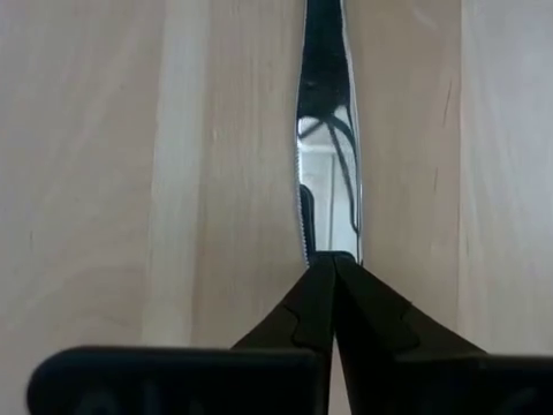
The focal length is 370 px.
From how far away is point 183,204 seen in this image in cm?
9.6

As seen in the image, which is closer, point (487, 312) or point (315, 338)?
point (315, 338)

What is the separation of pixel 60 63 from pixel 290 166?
2.48 inches

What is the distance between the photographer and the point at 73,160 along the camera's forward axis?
0.09 metres

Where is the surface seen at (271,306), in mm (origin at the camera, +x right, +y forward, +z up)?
(-1, 97, -26)

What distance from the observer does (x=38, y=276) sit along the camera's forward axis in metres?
0.09

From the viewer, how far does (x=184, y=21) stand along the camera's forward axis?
9.8 cm

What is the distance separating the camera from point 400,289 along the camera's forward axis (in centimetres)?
10.0

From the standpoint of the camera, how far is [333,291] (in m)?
0.08

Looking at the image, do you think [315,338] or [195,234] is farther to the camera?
[195,234]

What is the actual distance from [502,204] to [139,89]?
0.10 m

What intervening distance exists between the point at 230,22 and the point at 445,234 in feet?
0.27

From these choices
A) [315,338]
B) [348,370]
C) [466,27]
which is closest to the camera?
[315,338]

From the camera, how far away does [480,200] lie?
0.340 feet

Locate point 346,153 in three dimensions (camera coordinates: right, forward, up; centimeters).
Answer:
(1.9, 9.9, 1.4)

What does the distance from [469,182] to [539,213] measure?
0.02 meters

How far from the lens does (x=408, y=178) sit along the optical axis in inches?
4.00

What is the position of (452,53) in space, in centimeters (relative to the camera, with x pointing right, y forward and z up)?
(5.0, 10.4, 4.4)

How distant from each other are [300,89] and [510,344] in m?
0.09

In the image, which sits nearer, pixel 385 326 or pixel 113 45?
pixel 385 326

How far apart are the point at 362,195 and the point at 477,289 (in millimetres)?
43

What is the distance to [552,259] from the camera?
0.344 ft

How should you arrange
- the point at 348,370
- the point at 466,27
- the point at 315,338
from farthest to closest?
the point at 466,27
the point at 348,370
the point at 315,338
